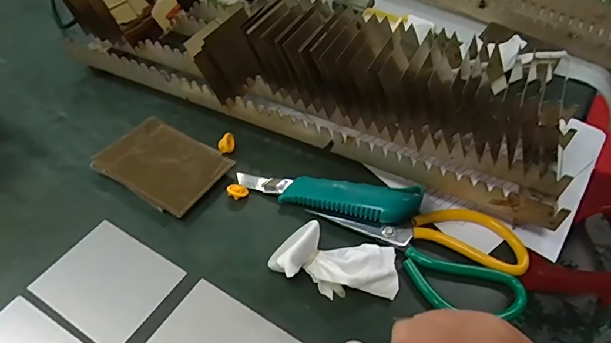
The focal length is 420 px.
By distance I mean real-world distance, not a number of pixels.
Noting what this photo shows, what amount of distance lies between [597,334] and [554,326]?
9.1 centimetres

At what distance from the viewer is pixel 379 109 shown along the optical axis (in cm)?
39.5

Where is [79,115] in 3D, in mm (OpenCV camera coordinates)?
(-256, -64, 479)

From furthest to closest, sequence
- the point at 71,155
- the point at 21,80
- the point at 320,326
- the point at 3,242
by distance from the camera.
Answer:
1. the point at 21,80
2. the point at 71,155
3. the point at 3,242
4. the point at 320,326

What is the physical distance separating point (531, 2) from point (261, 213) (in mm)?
530

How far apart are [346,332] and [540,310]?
3.271ft

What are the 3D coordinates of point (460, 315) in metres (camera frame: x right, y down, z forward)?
(0.080, 0.075, 0.219)

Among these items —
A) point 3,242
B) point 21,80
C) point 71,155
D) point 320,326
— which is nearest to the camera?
point 320,326

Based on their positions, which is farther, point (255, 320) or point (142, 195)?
point (142, 195)

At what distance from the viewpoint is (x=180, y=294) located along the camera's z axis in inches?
13.45

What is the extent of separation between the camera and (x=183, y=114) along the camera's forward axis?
0.49 metres

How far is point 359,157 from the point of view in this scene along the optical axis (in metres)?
0.42

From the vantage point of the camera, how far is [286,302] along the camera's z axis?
1.123 ft

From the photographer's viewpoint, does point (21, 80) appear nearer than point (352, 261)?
No

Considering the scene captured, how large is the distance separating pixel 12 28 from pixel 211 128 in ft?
1.19

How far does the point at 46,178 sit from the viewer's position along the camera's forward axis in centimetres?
41.3

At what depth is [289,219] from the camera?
0.39 metres

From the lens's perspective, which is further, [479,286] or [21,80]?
[21,80]

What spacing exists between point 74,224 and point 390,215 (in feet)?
0.94

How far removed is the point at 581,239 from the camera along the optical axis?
44.87 inches

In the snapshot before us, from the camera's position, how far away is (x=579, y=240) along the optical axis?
1131 mm

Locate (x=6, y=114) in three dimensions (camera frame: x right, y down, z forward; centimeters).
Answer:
(-33.1, -6.3, 46.9)

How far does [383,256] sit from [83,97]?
389mm
